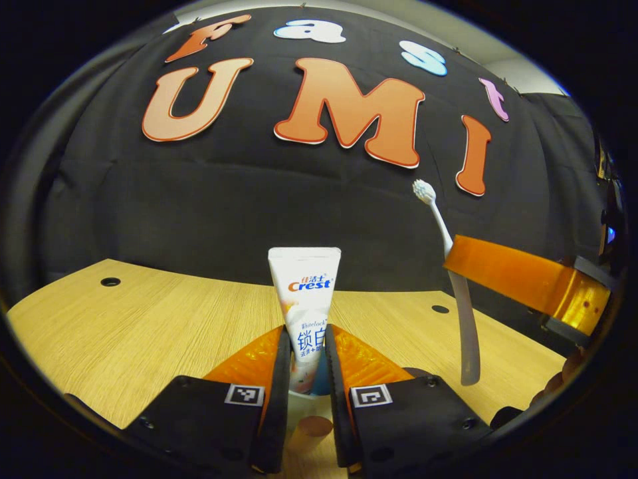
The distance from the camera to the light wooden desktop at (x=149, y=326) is 9.6 in.
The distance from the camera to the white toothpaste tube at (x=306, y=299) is 4.5 in.
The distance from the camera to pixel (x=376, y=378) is 3.2 in.
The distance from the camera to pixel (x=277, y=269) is 4.3 in.
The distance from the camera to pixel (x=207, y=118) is 14.9 in.
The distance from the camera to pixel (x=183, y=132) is 14.8 in.
